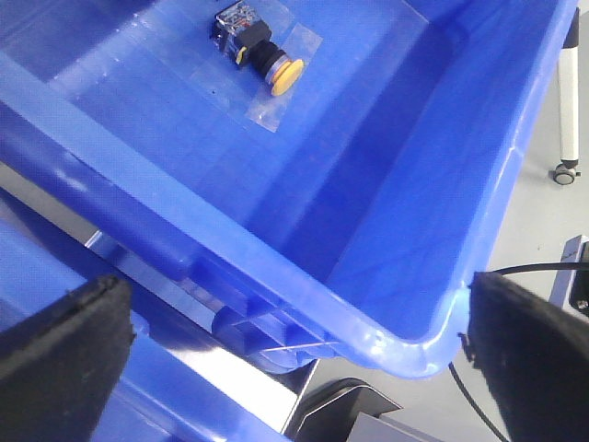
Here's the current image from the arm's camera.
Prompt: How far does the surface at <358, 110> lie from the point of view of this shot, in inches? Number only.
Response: 17.4

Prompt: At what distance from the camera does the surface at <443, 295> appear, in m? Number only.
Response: 0.203

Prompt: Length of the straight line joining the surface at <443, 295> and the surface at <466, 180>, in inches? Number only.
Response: 3.5

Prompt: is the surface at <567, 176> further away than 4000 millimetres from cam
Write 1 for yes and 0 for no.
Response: 0

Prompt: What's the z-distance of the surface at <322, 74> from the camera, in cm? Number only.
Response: 44.4

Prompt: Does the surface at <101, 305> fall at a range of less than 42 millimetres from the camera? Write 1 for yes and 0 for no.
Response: 0

